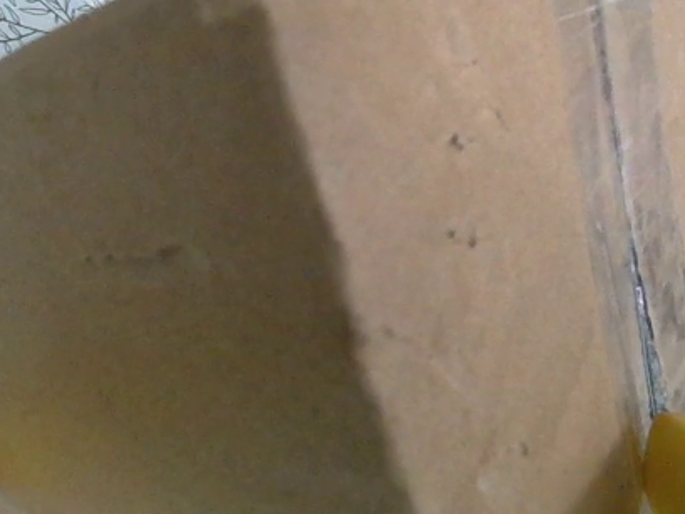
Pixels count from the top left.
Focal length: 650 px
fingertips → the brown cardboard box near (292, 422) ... 35mm
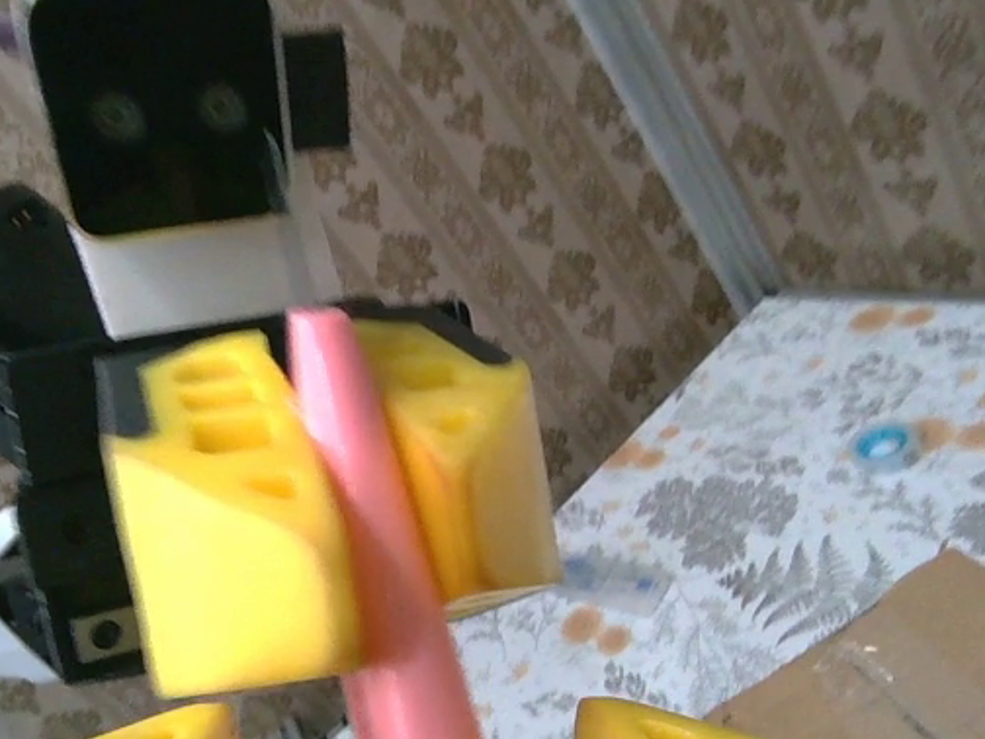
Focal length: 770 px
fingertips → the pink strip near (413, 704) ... 18mm
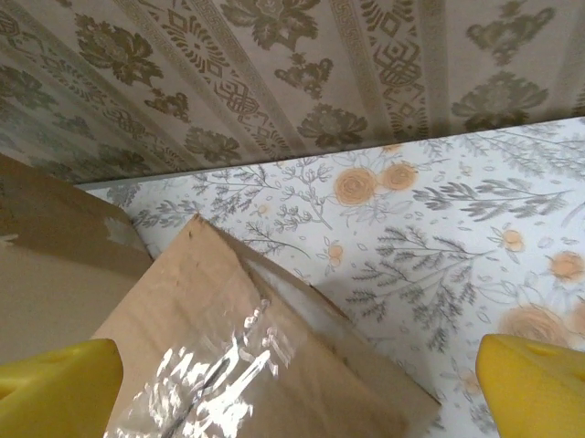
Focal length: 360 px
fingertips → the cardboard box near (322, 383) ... 39mm
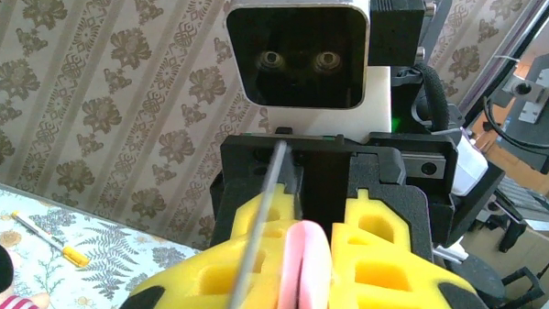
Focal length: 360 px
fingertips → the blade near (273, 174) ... 36mm
